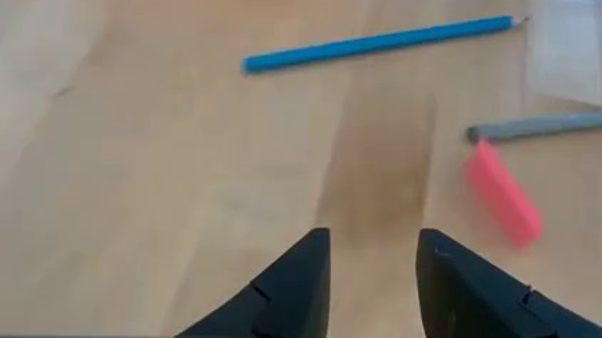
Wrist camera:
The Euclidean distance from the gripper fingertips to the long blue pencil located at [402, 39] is 0.175 m.
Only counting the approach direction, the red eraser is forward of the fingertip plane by 0.096 m.
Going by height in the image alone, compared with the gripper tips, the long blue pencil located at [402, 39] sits higher.
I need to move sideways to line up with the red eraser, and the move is 0.071 m right.
